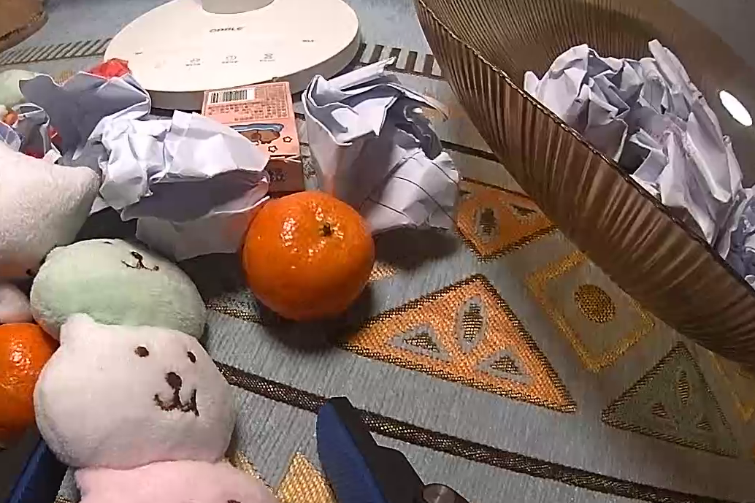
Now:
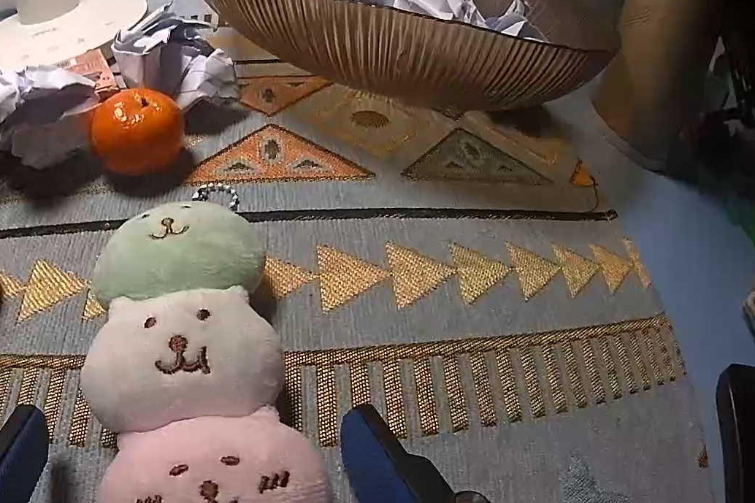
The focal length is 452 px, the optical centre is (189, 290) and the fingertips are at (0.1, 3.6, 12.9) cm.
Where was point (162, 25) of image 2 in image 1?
[375, 93]
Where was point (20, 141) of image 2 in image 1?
[143, 226]
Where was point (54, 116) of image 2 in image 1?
[196, 212]
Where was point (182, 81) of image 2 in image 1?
[385, 183]
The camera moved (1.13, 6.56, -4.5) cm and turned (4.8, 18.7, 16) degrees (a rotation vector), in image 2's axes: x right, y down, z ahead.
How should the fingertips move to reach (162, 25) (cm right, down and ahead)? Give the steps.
In image 1: (375, 93)
Lens distortion: too large to triangulate
Estimated depth ≈ 19.3 cm
Right of the camera ≈ -1.3 cm
Down from the camera ≈ -12.9 cm
Offset = (right, down, depth) − fingertips = (-1.3, -12.9, 19.3) − (0.1, 3.6, 12.9) = (-1.4, -16.5, 6.4) cm
Between the fingers? no
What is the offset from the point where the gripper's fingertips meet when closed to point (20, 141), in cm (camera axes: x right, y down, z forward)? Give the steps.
In image 1: (143, 226)
Lens distortion: too large to triangulate
Estimated depth ≈ 17.4 cm
Right of the camera ≈ -7.2 cm
Down from the camera ≈ -6.3 cm
Offset = (right, down, depth) − fingertips = (-7.2, -6.3, 17.4) − (0.1, 3.6, 12.9) = (-7.3, -9.9, 4.5) cm
Between the fingers? no
